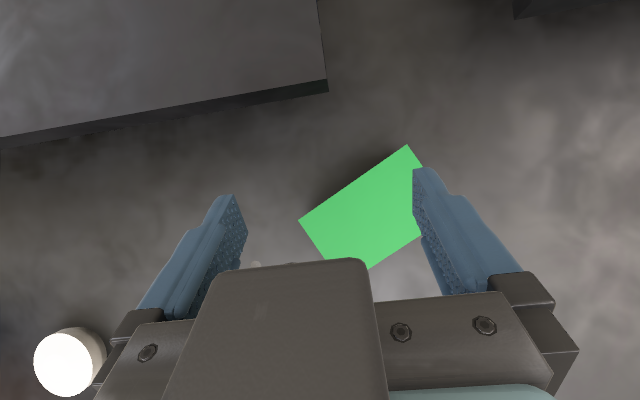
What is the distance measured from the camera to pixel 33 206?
14.72 inches

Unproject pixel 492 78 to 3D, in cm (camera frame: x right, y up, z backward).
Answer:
(18.8, 13.2, -31.1)

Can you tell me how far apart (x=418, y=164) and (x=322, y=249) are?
0.12 metres

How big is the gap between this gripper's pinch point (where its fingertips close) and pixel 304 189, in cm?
18.0

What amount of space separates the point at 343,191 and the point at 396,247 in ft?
0.25

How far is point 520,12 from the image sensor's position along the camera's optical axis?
0.21 metres

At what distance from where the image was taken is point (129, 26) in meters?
0.22

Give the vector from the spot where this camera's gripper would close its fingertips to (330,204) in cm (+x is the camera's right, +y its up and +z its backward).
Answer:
(0.8, -0.3, -12.6)

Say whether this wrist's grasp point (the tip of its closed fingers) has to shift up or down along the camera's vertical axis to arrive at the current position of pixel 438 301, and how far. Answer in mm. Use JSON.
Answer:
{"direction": "down", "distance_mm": 23}

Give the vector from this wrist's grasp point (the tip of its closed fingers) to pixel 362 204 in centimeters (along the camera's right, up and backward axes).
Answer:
(3.9, -0.3, -12.3)

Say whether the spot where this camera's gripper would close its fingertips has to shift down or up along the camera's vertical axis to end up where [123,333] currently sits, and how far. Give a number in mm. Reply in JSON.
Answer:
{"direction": "down", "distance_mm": 39}

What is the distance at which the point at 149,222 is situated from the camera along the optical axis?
35.9 centimetres

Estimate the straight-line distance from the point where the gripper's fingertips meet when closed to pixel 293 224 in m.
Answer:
0.19

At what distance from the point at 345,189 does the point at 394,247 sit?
0.07 m

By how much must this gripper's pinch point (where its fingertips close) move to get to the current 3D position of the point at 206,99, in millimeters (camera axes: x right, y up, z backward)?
(-90, 79, -62)

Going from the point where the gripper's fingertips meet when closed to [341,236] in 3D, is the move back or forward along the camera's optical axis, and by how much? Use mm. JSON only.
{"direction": "forward", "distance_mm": 127}

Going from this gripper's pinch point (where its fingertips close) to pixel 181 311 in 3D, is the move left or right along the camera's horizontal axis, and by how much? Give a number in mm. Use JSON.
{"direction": "left", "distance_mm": 48}

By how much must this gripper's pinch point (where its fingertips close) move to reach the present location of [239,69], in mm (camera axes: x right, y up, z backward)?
(-63, 100, -58)

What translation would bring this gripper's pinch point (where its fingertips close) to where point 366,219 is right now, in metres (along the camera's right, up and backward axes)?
(0.043, -0.018, -0.123)

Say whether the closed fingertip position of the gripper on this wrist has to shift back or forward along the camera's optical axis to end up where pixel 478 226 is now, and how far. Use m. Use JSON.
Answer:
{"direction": "back", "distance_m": 0.057}
